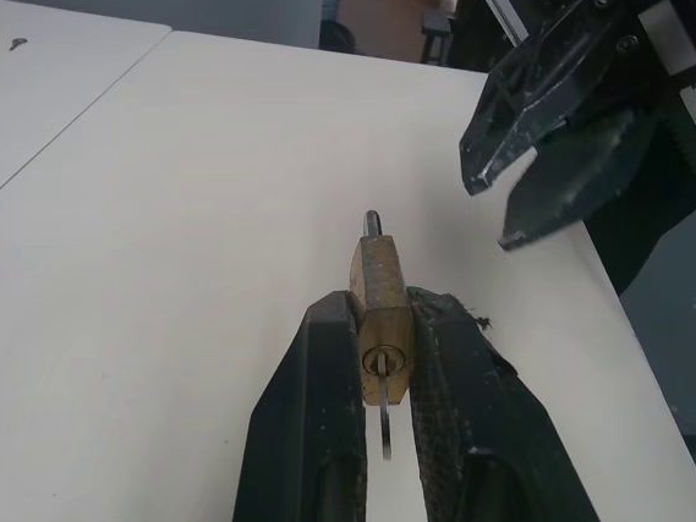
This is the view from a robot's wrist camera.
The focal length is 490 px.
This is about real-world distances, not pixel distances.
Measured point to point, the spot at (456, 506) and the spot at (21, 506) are 17.4 centimeters apart.
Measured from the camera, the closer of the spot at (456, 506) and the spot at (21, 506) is the spot at (456, 506).
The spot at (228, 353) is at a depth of 22.1 centimeters.
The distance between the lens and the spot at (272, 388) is 7.0 centimeters.
